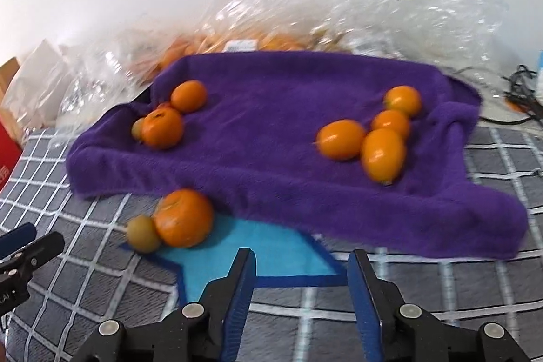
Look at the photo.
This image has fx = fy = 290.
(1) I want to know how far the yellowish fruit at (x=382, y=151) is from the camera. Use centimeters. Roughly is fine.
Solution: 20 centimeters
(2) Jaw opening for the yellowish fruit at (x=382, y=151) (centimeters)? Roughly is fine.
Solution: 3 centimeters
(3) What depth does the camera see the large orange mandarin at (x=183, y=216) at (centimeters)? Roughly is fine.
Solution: 17 centimeters
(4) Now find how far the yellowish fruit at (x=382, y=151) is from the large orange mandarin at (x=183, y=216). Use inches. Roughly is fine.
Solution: 6 inches
